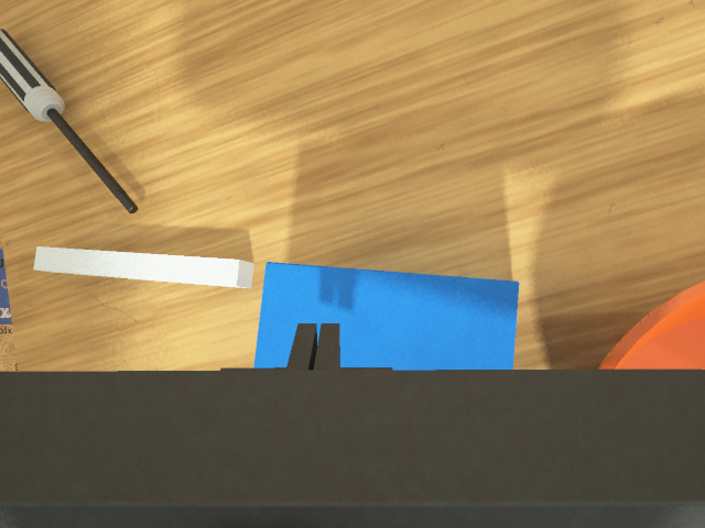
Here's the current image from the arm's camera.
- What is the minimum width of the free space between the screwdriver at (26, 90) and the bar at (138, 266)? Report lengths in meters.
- About 0.018 m
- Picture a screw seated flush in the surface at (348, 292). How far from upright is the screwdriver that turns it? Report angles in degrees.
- About 0°
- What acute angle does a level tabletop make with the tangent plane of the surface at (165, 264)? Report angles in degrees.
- About 0°
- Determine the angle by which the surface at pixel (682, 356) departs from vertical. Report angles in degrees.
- About 90°
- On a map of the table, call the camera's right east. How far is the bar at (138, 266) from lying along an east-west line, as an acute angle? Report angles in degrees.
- About 5°
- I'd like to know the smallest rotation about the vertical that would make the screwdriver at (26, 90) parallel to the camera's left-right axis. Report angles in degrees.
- About 46°
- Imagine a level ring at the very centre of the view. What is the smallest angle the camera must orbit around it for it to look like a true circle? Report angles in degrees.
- About 17°
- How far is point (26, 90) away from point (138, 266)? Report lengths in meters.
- About 0.106 m
